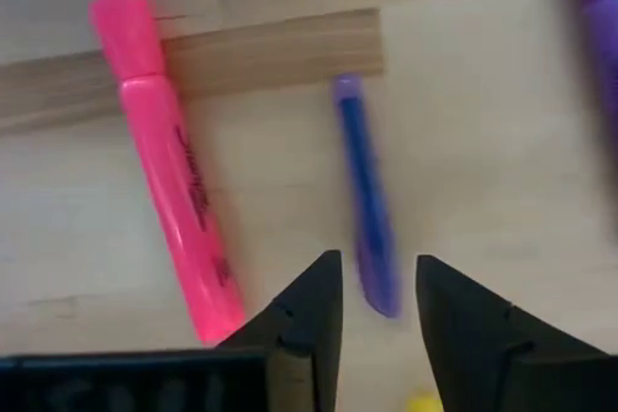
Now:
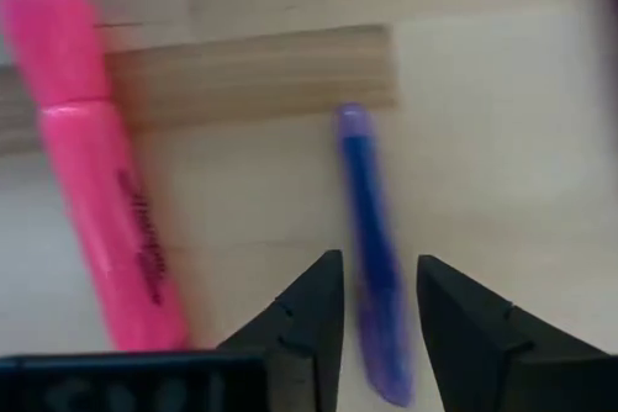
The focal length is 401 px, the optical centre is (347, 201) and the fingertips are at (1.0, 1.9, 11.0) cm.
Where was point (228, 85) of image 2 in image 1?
[253, 61]
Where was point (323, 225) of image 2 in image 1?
[328, 170]
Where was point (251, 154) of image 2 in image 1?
[271, 115]
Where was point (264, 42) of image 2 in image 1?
[279, 26]
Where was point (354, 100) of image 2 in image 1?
[351, 70]
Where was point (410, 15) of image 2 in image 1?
out of view
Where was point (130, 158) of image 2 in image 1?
[182, 119]
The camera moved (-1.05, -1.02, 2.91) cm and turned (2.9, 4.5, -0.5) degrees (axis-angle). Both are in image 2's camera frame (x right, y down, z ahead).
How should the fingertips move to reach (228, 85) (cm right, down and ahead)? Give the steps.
Match in image 1: (253, 61)
Lens distortion: small
Without the rotation = (253, 61) rotated by (-2.9, -4.5, 0.5) degrees = (222, 80)
Disparity in x = 222 - 228 = -6 px, too small to triangulate
Depth: about 10.3 cm
Right of the camera = (x - centre x) * depth / focal length = (228 - 347) * 10.3 / 401 = -3.1 cm
Down from the camera = (y - centre y) * depth / focal length = (85 - 201) * 10.3 / 401 = -3.0 cm
Offset = (right, down, depth) - fingertips = (-3.1, -3.0, 10.3) - (1.0, 1.9, 11.0) = (-4.1, -4.9, -0.7) cm
Between the fingers? no
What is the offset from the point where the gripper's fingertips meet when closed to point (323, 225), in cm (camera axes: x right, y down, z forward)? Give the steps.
Match in image 1: (328, 170)
Lens distortion: small
Without the rotation = (328, 170) rotated by (-2.9, -4.5, 0.5) degrees = (297, 190)
Disparity in y = 190 - 225 = -35 px
Pixels from centre = 190 - 201 = -11 px
Depth = (focal length * move down - pixels from centre * move ahead) / disparity = (401 * (-1.02) - (-11) * 2.91) / (-35) = (-409.02 - (-32.01)) / (-35) = -377.01 / (-35) = 10.8 cm
Right of the camera = (x - centre x) * depth / focal length = (323 - 347) * 10.8 / 401 = -0.6 cm
Down from the camera = (y - centre y) * depth / focal length = (225 - 201) * 10.8 / 401 = 0.6 cm
Offset = (right, down, depth) - fingertips = (-0.6, 0.6, 10.8) - (1.0, 1.9, 11.0) = (-1.6, -1.3, -0.2) cm
Between the fingers? maybe
